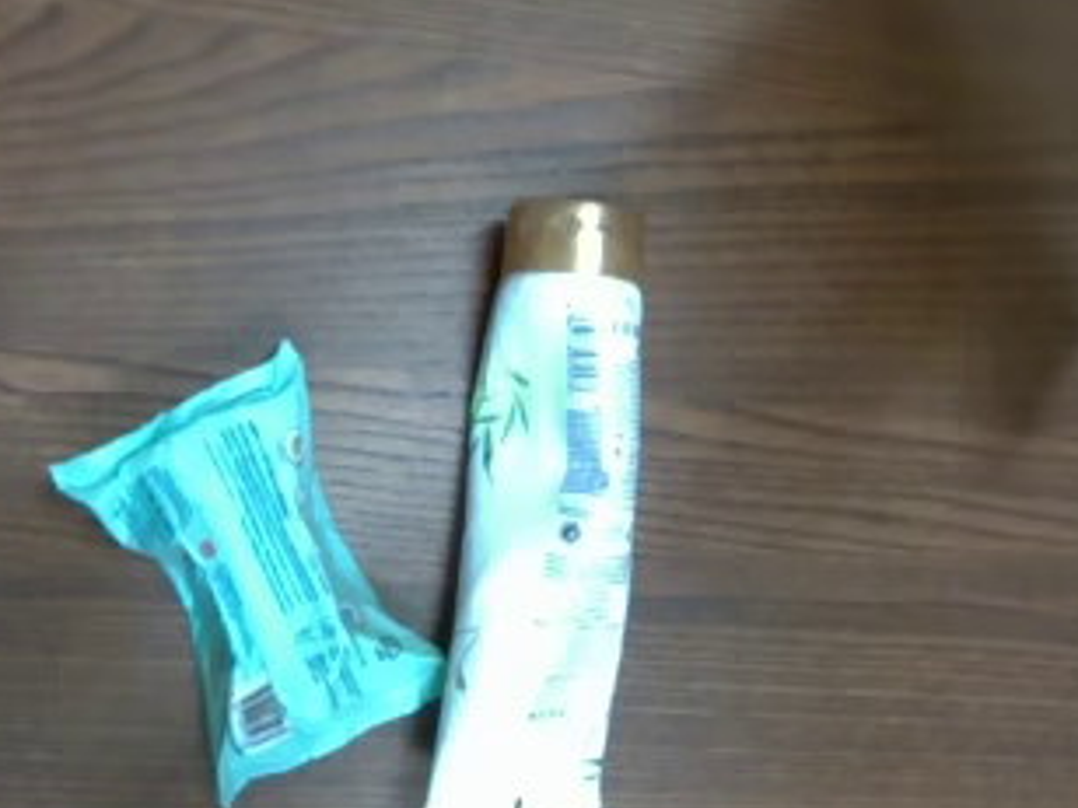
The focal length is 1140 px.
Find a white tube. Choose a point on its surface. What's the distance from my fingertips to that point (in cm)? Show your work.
Where the fingertips would meet: at (503, 800), depth: about 9.5 cm
White tube: at (561, 365), depth: about 36.7 cm
Ahead = object depth - fingertip depth = 36.7 - 9.5 = 27.2 cm
Right of the fingertips: about 1.6 cm
Down from the fingertips: about -4.4 cm
Straight-line distance = sqrt(ahead^2 + right^2 + down^2) = sqrt(27.2^2 + 1.6^2 + (-4.4)^2) = 27.6 cm
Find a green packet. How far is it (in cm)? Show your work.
Pixel: (204, 487)
Edges: (171, 409), (346, 744)
Size in pixels = sqrt((346 - 171)^2 + (744 - 409)^2) = 378 px
True size: about 12.0 cm
Distance from the camera = focal length * true size / size in pixels = 1140 * 12.0 / 378 = 36.2 cm
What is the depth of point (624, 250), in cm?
38.3
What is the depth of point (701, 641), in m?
0.416
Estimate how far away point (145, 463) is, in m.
0.348
